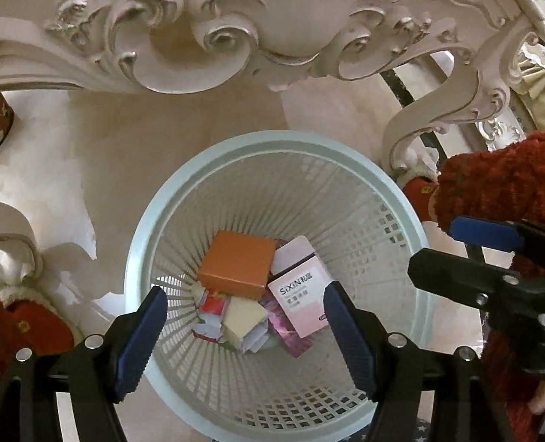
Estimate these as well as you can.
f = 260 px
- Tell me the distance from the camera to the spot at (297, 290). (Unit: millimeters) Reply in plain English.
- In this image, the depth of the spot at (297, 290) is roughly 273 millimeters.
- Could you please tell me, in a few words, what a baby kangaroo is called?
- A joey.
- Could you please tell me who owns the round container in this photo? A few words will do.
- Sorry, the photo can't show that.
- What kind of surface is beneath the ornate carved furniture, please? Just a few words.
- A shiny, pale tiled or stone floor.
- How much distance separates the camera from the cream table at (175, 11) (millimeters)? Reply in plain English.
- The cream table at (175, 11) is at a depth of 87 millimeters.
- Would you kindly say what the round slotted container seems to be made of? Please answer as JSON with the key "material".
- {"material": "plastic"}
